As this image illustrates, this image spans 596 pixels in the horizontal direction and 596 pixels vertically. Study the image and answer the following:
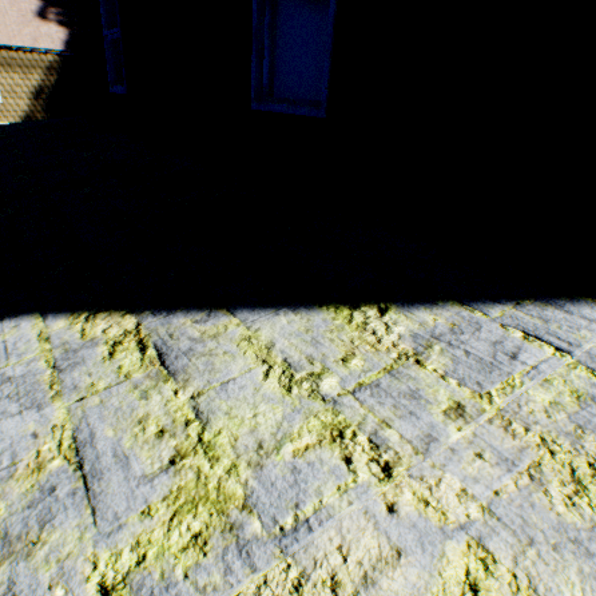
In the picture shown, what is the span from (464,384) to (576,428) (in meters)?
0.31

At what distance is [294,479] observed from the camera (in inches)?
43.4

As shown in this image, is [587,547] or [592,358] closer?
[587,547]

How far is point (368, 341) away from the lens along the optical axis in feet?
5.23

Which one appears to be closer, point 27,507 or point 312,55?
point 27,507

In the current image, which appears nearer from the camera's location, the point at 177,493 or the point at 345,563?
the point at 345,563

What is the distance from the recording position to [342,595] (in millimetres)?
856

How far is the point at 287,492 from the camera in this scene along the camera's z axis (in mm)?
1070

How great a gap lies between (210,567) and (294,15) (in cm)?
1222

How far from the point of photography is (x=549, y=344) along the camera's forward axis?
150cm

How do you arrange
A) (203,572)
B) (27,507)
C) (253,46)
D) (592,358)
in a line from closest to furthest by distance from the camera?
(203,572), (27,507), (592,358), (253,46)

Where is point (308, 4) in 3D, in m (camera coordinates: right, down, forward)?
(0.20, -6.96, 10.82)

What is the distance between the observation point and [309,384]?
4.65 feet

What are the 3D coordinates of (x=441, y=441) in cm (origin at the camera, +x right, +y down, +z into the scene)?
(39, 40, 117)

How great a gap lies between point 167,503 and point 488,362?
1088 millimetres

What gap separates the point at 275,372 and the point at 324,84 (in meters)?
2.22

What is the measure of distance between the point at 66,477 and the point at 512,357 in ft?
4.74

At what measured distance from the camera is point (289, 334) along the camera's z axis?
1673mm

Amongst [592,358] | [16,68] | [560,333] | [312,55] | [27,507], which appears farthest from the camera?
[16,68]

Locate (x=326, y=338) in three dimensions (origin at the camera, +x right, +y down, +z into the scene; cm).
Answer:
(10, 16, 163)

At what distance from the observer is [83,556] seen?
96 cm

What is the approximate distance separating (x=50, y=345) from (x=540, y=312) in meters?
1.97

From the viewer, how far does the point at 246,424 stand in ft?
4.21
